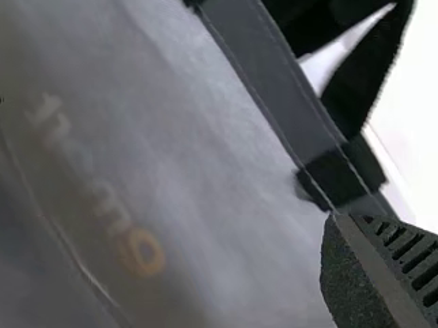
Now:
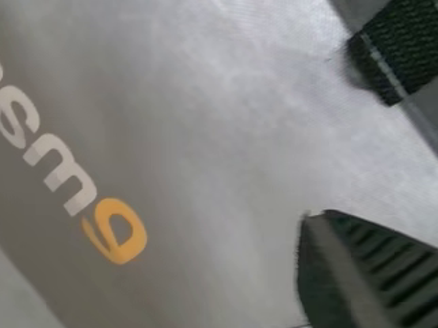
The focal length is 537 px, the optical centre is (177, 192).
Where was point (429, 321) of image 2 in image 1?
on the gripper
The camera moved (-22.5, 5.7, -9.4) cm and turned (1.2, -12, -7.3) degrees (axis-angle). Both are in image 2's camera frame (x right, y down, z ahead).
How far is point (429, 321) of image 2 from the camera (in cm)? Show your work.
Same point in image 1: it moves with the camera, so can't triangulate
Estimated depth ≈ 7.9 cm
